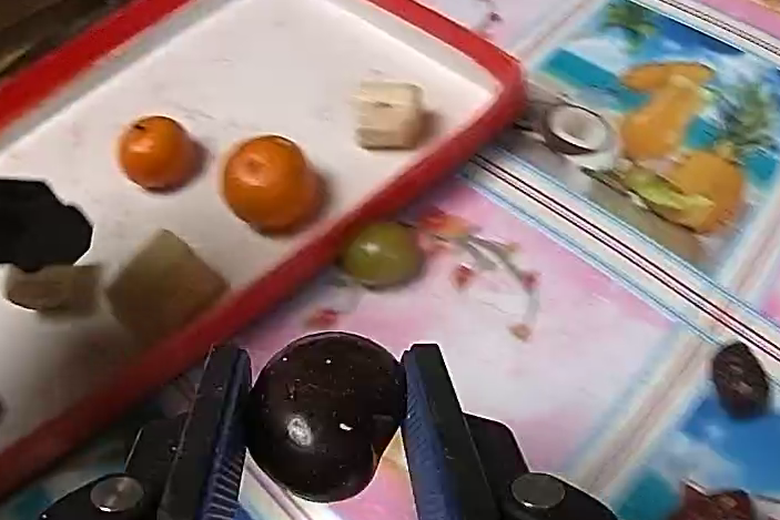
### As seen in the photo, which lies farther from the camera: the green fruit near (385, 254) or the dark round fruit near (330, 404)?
The green fruit is more distant.

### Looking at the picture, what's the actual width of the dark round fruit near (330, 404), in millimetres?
Somewhere near 25mm.

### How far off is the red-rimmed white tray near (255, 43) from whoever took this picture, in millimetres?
I'd estimate 366mm.

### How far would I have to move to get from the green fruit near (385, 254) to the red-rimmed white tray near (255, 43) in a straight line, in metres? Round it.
The distance is about 0.17m.

